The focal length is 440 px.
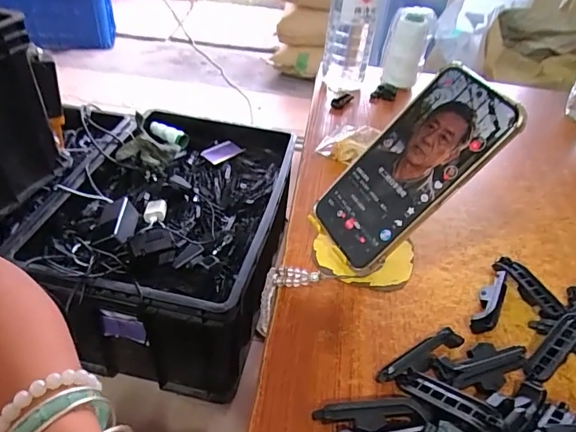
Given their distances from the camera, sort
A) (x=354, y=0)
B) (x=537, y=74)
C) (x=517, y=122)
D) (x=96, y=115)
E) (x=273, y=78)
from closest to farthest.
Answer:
(x=517, y=122) → (x=354, y=0) → (x=537, y=74) → (x=96, y=115) → (x=273, y=78)

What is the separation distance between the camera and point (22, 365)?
25.7 centimetres

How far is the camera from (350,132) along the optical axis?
556mm

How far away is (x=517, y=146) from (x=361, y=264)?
1.243ft

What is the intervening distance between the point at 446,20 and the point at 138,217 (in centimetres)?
91.0

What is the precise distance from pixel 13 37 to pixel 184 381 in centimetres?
69.2

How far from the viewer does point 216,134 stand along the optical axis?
3.860 ft

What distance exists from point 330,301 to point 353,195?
91 mm

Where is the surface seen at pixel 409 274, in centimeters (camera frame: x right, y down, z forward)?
(11.0, 5.3, 39.8)

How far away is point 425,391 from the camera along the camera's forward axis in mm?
299

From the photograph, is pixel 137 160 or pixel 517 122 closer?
pixel 517 122

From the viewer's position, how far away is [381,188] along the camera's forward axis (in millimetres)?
357

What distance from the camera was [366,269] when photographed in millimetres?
352

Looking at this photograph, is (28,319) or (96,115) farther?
(96,115)

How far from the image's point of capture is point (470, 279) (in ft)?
1.32

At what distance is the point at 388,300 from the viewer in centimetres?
37.6

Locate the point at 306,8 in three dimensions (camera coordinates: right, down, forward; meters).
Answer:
(0.087, -0.970, 2.034)

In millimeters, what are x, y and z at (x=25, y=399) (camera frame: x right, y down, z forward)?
(-131, 91, 220)

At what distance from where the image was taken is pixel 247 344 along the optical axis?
1.01 m

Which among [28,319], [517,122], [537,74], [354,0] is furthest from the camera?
[537,74]

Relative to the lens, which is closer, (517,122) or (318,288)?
(517,122)

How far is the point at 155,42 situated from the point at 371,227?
2371mm

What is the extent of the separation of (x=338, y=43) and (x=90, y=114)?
29.22 inches
